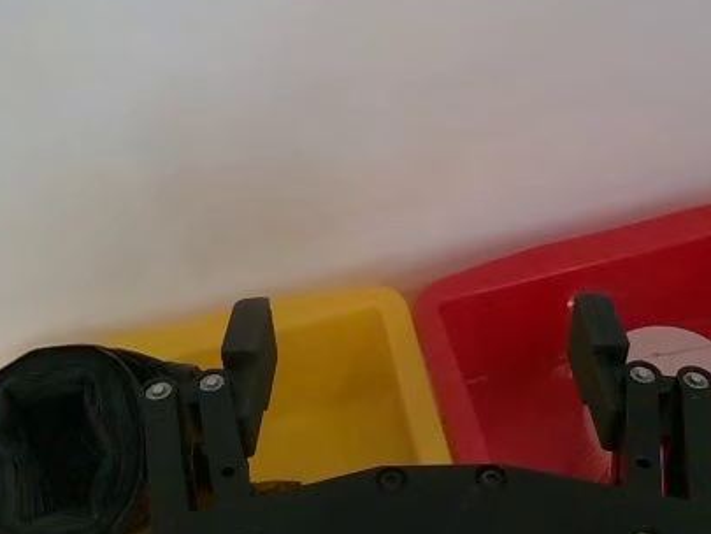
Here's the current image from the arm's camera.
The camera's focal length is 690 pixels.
Operator: How much further from the camera does the spot at pixel (199, 181) appear to be than the spot at pixel (78, 92)?
Robot: 34 millimetres.
Operator: Would the spot at pixel (453, 7) be more than 320 millimetres from the camera in this shot?
Robot: No.
Operator: How far apart are the spot at pixel (453, 7) and the spot at pixel (562, 294) in real space, point to point?
Robot: 135 millimetres.
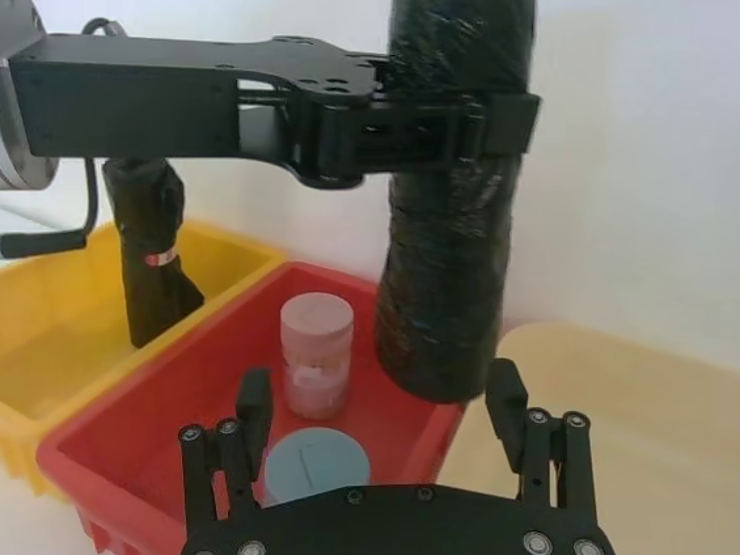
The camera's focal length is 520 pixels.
Operator: How much further from the camera does the spot at pixel (701, 420) appear to be than the spot at pixel (60, 482)?
Robot: 119 millimetres.
Operator: Would the spot at pixel (79, 161) be more than 900 millimetres from the camera in this shot?
Robot: No.
Operator: How far apart are the spot at pixel (59, 106) and the spot at pixel (79, 161) in real space, point to point?
Robot: 474 millimetres.
